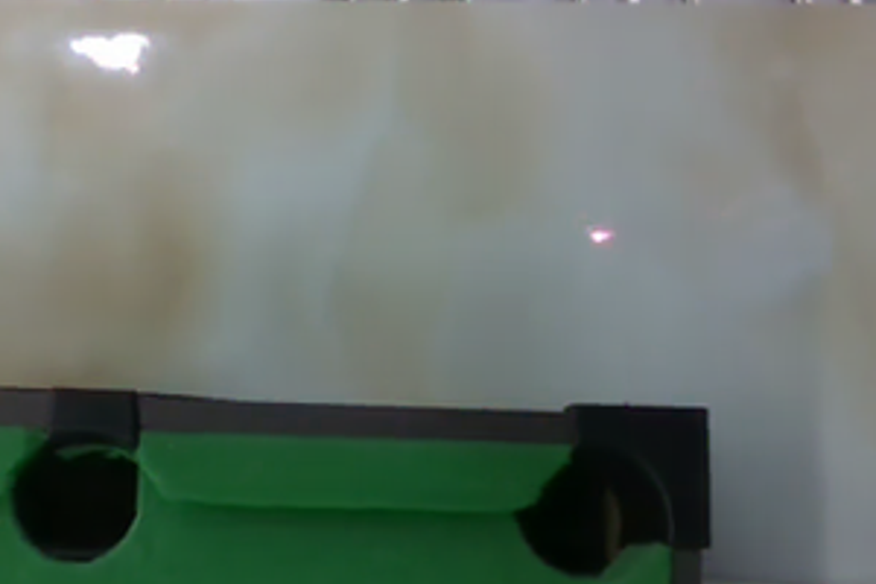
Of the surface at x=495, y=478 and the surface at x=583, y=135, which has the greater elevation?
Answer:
The surface at x=495, y=478.
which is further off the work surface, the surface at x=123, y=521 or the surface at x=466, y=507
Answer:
The surface at x=466, y=507.
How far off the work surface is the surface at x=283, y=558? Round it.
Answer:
5 cm.
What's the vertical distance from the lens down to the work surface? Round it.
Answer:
43 cm.
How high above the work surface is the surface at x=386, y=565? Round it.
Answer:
6 cm.
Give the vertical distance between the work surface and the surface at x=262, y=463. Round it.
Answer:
7 cm.
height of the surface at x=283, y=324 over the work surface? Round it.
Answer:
0 cm.
